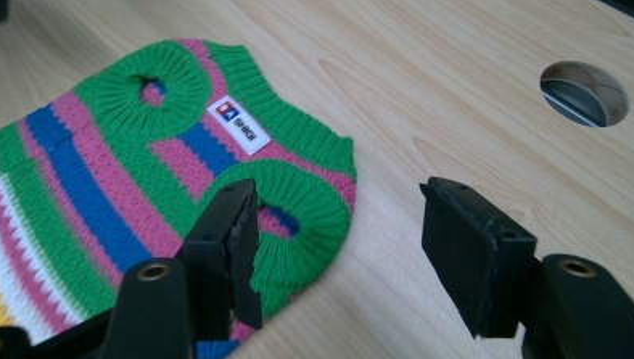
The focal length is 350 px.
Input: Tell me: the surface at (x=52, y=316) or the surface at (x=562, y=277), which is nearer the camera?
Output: Pretty sure it's the surface at (x=562, y=277).
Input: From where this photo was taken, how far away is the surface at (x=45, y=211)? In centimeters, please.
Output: I'd say 16.1 centimeters.
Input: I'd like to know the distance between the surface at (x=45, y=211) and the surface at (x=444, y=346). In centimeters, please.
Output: I get 19.0 centimeters.
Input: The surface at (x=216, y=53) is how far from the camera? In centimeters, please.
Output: The surface at (x=216, y=53) sits about 20.4 centimeters away.
